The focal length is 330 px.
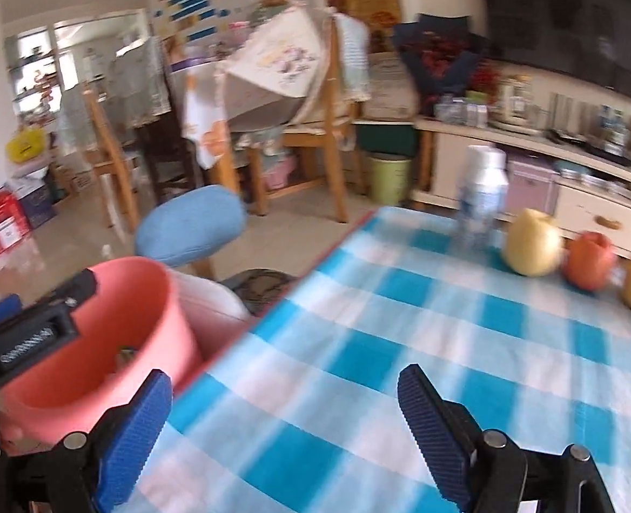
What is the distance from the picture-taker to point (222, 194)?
2.199 ft

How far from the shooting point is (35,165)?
2099mm

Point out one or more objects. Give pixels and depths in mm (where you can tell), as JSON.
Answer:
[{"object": "bucket", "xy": [116, 320], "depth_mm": 356}, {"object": "blue stool", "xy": [192, 232], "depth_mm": 607}, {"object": "white bottle", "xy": [480, 195], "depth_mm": 362}, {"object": "red apple", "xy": [588, 260]}, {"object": "tablecloth", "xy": [397, 336], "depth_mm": 294}]

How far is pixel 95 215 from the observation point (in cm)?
205.7

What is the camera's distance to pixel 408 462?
18.8cm

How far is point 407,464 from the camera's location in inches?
7.36

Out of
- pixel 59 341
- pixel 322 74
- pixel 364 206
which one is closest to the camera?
pixel 59 341

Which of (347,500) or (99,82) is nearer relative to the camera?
(347,500)

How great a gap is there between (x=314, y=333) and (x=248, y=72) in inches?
40.72

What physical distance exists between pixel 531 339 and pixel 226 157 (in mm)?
1289

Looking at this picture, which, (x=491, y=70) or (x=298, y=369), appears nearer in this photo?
(x=298, y=369)

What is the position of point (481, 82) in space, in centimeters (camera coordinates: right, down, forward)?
(75.8, -78.6, 120.5)

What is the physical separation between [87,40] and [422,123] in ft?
15.963

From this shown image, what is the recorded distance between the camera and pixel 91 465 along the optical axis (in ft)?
0.175

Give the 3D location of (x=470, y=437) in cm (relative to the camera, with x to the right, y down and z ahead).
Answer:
(3.8, 4.1, 6.3)

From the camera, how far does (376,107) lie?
1444mm

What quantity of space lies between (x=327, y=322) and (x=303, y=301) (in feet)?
0.124

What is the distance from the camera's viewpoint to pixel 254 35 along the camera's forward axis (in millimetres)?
938
